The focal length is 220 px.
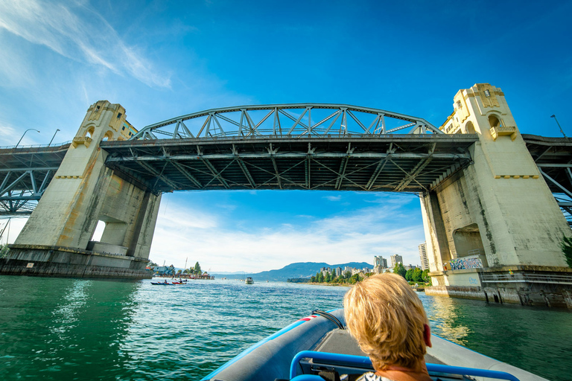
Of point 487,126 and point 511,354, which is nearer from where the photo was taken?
point 511,354

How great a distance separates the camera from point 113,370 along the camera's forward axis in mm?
3986

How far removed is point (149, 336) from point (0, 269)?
84.3 ft

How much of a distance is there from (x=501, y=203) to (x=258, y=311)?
66.4ft

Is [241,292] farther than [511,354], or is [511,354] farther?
[241,292]

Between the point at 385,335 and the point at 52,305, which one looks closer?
the point at 385,335

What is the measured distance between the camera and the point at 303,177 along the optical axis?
31.8 meters

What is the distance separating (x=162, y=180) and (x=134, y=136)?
676 cm

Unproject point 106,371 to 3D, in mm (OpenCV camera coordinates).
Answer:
(-3119, 3158, 3906)

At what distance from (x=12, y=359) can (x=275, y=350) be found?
5267mm

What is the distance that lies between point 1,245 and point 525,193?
104 m

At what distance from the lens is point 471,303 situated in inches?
694

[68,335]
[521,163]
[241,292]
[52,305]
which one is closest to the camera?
[68,335]

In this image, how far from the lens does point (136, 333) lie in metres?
6.21

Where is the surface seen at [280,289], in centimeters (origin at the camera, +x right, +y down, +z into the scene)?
(-114, 2035, 4591)

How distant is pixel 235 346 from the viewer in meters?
5.77

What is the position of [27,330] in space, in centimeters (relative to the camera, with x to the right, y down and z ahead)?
(-645, 349, 561)

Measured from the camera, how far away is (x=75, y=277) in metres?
22.0

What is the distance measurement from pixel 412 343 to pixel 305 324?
3345 mm

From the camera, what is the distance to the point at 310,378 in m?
1.43

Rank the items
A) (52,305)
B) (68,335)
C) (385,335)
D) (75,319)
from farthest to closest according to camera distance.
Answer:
1. (52,305)
2. (75,319)
3. (68,335)
4. (385,335)

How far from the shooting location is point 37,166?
33.2m

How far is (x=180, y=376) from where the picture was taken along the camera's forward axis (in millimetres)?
3938
